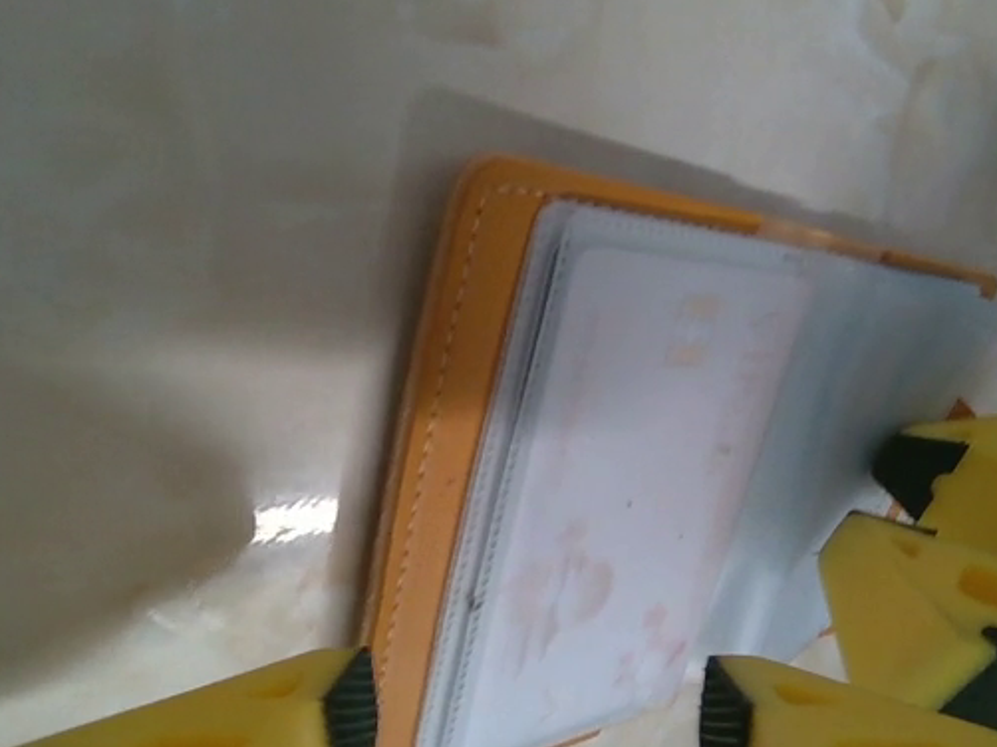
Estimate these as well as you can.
**I need to point straight at the card holder at [431, 497]. How much left/right, how much up/down? Reply in plain English.**
The lateral and vertical move bringing the gripper in line with the card holder at [431, 497] is 0.6 in to the left and 0.5 in up.

**Tell me the along-axis distance from the gripper's tips to the card holder at [431, 497]. Reply in plain English.**
The card holder at [431, 497] lies ahead of the gripper tips, along the gripper axis, by 0.8 in.

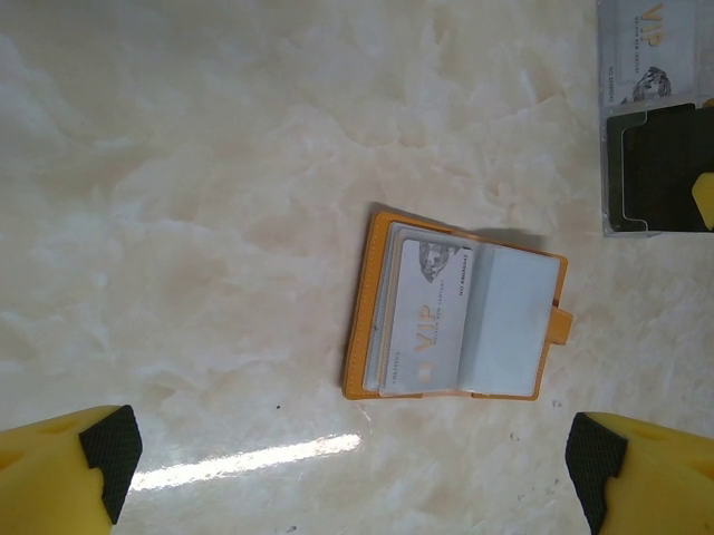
**Tell me the along-axis distance from the gripper's tips to the pale VIP card at [430, 323]. Reply in plain English.**
The pale VIP card at [430, 323] lies ahead of the gripper tips, along the gripper axis, by 5.8 in.

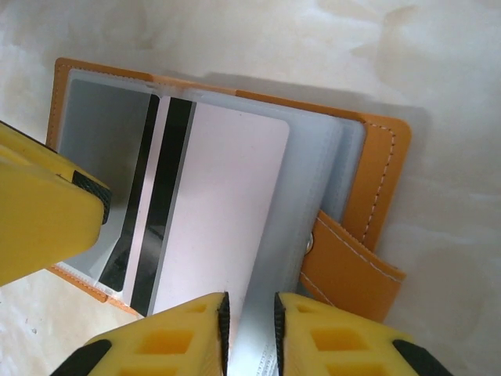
**Tell me the along-axis distance from the gripper's tips to the pale card at [220, 204]. Reply in plain English.**
The pale card at [220, 204] lies ahead of the gripper tips, along the gripper axis, by 0.8 in.

